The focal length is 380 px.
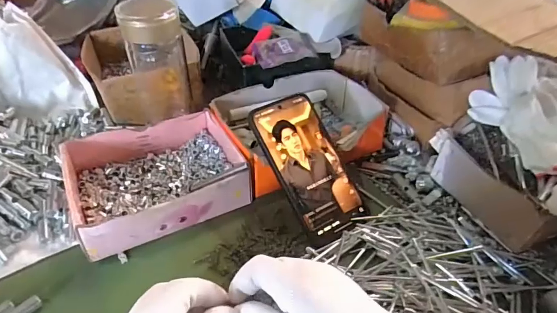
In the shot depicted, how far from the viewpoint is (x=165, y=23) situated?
0.413 metres

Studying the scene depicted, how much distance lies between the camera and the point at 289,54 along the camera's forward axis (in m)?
0.511

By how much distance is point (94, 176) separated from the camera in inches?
17.37

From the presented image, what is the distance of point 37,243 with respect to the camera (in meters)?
0.394

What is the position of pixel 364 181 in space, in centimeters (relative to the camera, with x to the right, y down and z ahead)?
(10.5, 3.0, 46.5)

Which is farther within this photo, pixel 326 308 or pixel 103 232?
pixel 103 232

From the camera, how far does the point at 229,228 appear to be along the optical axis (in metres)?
0.411

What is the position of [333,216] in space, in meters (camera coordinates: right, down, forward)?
(0.058, 0.063, 0.398)

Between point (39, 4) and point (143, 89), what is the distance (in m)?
0.482

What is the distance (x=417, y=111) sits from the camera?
1.619ft

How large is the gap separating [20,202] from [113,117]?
6.39 inches

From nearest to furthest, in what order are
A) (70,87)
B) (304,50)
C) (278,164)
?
(278,164) < (304,50) < (70,87)

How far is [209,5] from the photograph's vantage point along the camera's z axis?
59.5 cm

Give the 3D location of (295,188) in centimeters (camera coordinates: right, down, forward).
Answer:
(1.8, 3.3, 39.8)

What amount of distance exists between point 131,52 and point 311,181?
0.816ft

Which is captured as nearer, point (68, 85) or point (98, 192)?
point (98, 192)

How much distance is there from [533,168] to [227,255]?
0.314 meters

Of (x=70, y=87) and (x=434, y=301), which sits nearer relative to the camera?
(x=434, y=301)

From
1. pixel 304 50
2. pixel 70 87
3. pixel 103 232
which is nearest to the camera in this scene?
pixel 103 232

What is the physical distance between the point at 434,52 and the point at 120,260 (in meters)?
0.400

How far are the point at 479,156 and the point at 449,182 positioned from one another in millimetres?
42

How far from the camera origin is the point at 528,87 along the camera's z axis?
1.430 feet

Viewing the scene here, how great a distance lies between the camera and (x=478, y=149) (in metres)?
0.420
